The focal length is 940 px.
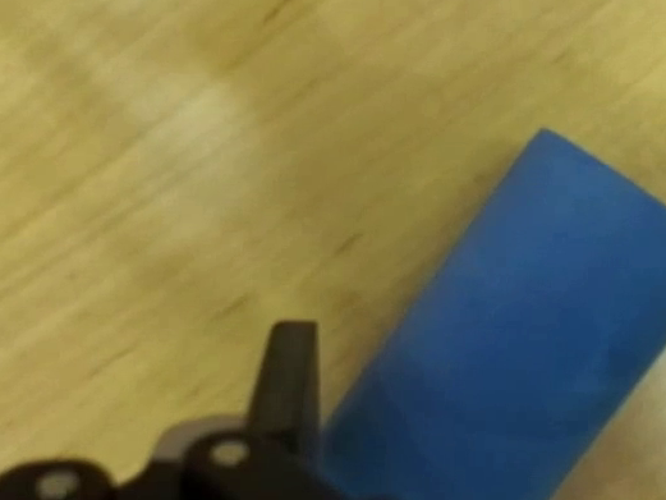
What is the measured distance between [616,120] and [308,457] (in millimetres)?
85

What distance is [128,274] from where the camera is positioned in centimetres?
17.8

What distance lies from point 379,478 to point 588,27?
8.8 cm

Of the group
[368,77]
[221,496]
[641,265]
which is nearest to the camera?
[221,496]

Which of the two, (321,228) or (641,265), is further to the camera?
(321,228)

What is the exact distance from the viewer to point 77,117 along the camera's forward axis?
0.173 meters

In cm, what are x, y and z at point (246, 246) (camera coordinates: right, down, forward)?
(-1.6, -0.1, 17.7)

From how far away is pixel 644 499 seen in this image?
0.184 metres

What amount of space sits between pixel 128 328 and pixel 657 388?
10.3cm

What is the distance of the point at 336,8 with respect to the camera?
168 millimetres

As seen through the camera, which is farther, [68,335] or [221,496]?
[68,335]

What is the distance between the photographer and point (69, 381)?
0.182 metres

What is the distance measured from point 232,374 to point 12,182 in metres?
0.053

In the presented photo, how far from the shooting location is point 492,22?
16.8cm

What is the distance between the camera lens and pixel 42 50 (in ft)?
0.561

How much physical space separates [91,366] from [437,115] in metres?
0.081

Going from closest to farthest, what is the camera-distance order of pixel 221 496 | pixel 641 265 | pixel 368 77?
pixel 221 496, pixel 641 265, pixel 368 77

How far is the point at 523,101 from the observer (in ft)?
0.558

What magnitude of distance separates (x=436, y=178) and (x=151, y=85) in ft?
0.178

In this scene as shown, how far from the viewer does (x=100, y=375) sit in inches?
7.16

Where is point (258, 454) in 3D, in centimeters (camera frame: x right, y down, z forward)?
(-0.9, 2.5, 11.5)

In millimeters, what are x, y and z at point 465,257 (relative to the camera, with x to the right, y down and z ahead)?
(22, 1, 155)

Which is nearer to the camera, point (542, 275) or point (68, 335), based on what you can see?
point (542, 275)
